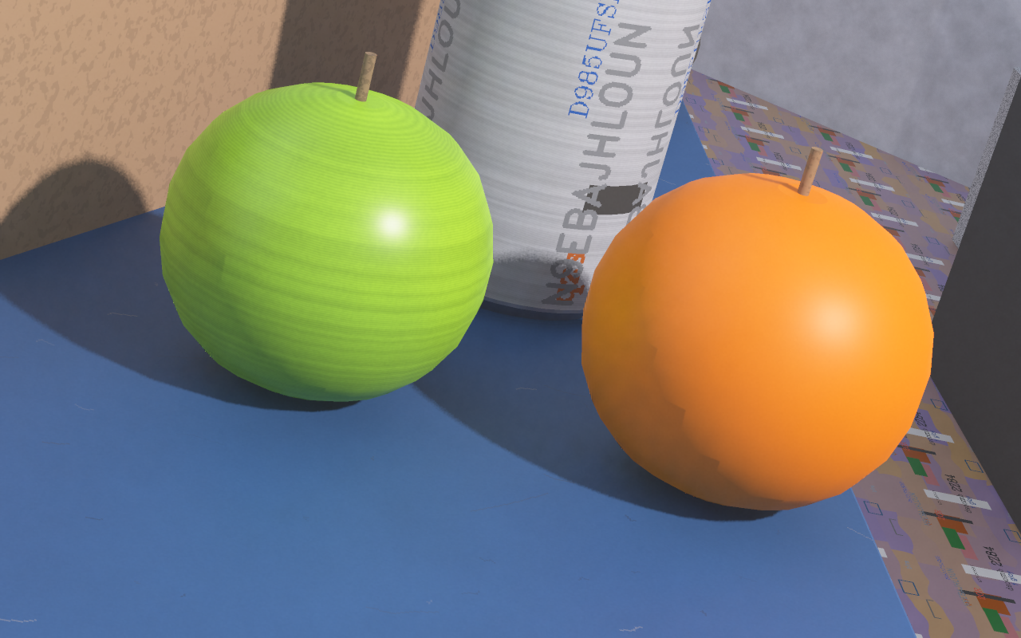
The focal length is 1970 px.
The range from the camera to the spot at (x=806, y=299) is 15.5 inches.
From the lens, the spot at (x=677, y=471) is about 16.2 inches away.
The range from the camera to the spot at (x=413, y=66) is 23.9 inches.
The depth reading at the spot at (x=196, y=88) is 19.7 inches.
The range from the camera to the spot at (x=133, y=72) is 18.7 inches.
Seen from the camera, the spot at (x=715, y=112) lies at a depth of 163.9 inches.
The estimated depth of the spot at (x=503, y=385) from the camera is 18.1 inches.
